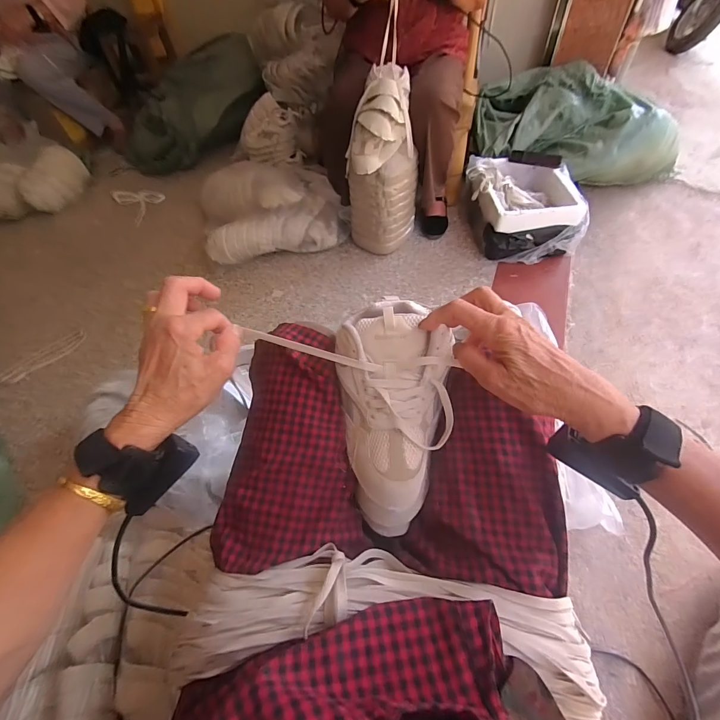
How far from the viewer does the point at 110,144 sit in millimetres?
1804

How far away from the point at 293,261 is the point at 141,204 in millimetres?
828

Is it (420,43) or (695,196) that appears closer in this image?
(420,43)

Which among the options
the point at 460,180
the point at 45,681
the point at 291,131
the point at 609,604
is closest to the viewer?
the point at 45,681

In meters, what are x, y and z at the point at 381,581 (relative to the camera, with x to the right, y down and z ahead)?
(0.019, 0.196, 0.316)

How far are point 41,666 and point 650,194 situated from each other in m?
2.03

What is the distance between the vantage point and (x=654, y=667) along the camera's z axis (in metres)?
0.59

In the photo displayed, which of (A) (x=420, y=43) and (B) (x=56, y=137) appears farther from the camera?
(B) (x=56, y=137)

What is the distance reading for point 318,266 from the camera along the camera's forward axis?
120.3 cm

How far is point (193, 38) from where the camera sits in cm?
207.4

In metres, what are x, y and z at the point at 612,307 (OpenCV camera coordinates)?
(0.741, -0.153, 1.044)

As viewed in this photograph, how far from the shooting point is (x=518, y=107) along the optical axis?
4.453 ft

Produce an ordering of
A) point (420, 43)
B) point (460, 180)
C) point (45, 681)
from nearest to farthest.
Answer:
1. point (45, 681)
2. point (420, 43)
3. point (460, 180)

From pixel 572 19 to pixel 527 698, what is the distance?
2041mm

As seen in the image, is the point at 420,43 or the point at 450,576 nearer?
the point at 450,576

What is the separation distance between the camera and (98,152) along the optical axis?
1766mm

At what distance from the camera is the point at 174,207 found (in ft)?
4.94

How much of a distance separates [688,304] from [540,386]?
1152 millimetres

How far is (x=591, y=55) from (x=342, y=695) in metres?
2.08

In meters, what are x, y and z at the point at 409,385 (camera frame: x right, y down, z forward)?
(0.050, 0.026, 0.354)

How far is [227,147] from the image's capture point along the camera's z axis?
1.66 m

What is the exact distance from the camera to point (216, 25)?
6.755 ft

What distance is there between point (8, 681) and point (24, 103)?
2.25 meters
